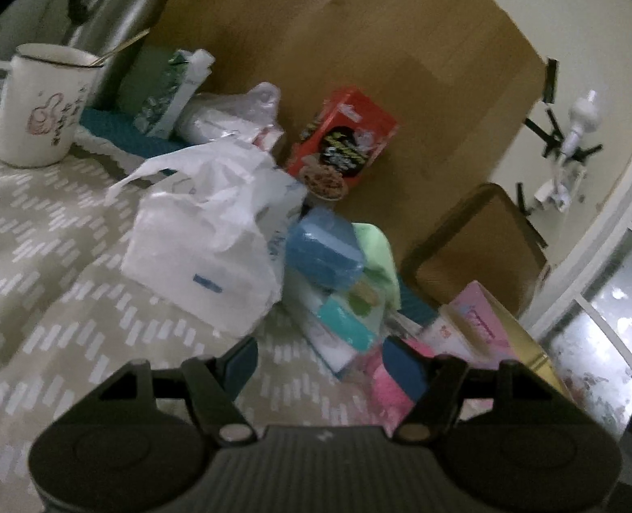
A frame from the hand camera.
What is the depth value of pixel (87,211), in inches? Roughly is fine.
It's roughly 6 in from the lens.

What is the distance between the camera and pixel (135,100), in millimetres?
298 mm from the camera.

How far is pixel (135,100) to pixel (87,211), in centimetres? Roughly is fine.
That's roughly 25 cm.

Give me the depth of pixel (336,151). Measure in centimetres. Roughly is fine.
Around 34 cm.

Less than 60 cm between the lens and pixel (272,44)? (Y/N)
Y

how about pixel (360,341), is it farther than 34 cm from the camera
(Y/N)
N

